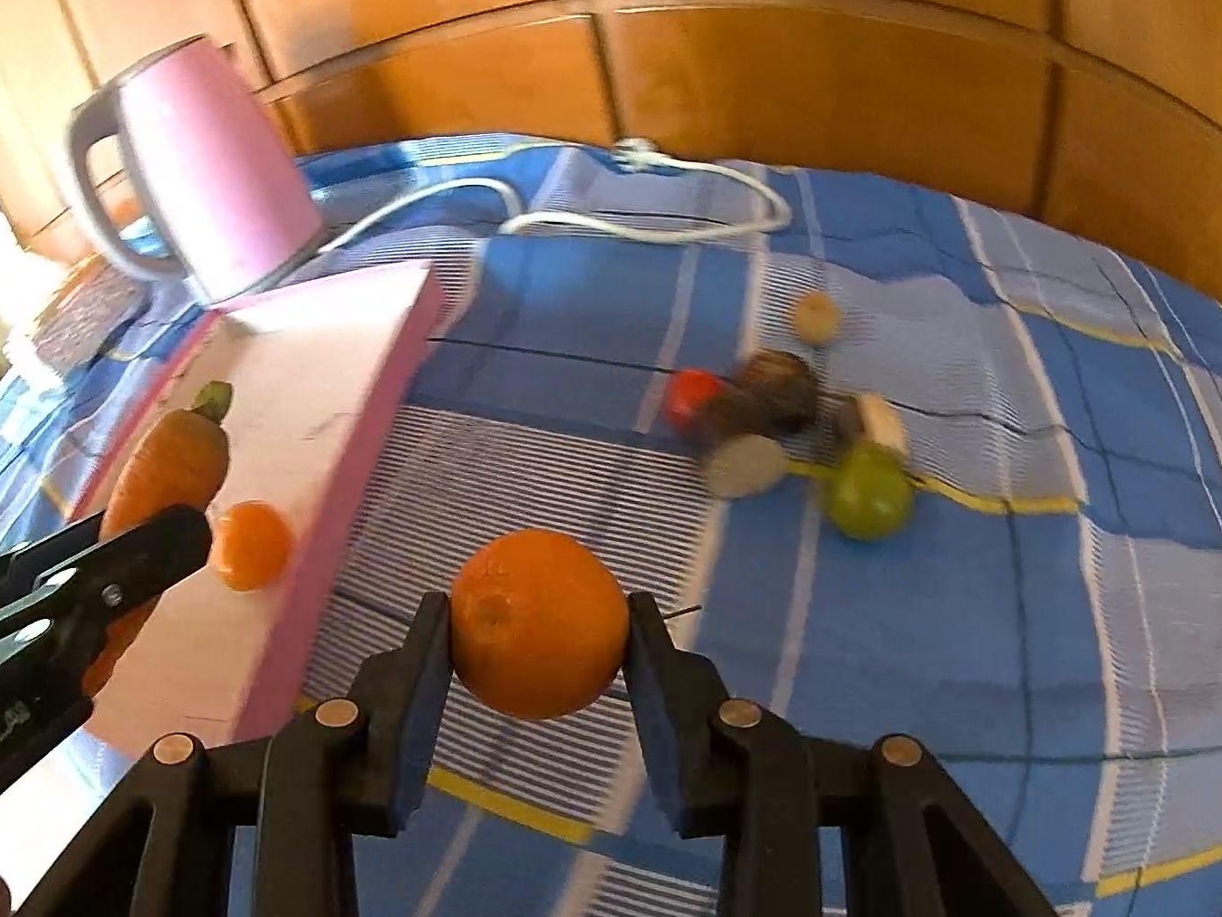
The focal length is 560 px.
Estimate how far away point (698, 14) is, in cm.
31.9
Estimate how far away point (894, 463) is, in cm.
16.9
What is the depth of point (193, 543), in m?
0.125
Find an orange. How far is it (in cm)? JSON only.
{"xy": [540, 623], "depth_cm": 10.1}
